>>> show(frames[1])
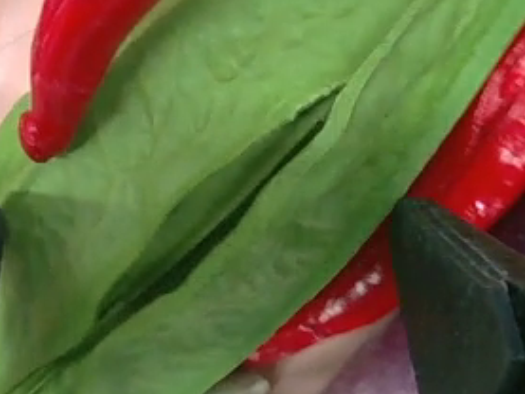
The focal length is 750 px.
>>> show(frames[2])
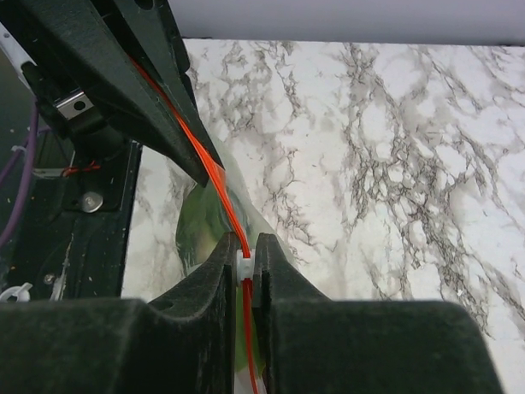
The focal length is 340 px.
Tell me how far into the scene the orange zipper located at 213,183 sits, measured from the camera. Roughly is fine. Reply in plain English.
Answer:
The depth at the orange zipper located at 213,183 is 6 in.
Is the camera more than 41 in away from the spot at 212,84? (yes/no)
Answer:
no
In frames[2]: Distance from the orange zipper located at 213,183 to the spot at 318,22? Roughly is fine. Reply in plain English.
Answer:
Measured in 3D, the distance from the spot at 318,22 to the orange zipper located at 213,183 is 23 in.
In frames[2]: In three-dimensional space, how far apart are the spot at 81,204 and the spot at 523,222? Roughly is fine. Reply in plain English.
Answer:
The real-world distance between the spot at 81,204 and the spot at 523,222 is approximately 23 in.
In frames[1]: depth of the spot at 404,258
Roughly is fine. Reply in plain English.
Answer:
The spot at 404,258 appears at a camera distance of 6 in.
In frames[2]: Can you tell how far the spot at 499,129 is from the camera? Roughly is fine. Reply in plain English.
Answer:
Seen from the camera, the spot at 499,129 lies at a depth of 21 in.
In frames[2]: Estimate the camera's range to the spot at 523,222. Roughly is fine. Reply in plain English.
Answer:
Along the camera's viewing axis, the spot at 523,222 is 18 in out.
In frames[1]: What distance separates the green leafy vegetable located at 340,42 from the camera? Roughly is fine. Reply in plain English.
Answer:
Measured from the camera, the green leafy vegetable located at 340,42 is 5 in away.
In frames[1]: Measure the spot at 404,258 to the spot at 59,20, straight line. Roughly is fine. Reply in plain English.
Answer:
As the crow flies, the spot at 404,258 to the spot at 59,20 is 3 in.
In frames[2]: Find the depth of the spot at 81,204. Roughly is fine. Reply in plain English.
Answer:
The z-distance from the camera to the spot at 81,204 is 17 in.
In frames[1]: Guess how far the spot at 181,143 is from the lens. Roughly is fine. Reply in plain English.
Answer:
Along the camera's viewing axis, the spot at 181,143 is 5 in out.
